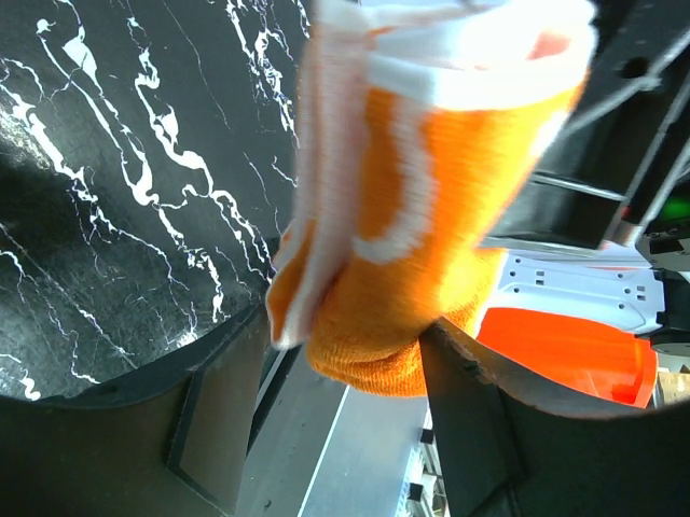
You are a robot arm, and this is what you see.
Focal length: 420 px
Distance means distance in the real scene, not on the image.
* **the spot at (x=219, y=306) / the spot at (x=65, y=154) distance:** 0.147 m
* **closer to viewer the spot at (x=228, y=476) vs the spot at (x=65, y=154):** The spot at (x=228, y=476)
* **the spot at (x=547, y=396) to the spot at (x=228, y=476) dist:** 0.074 m
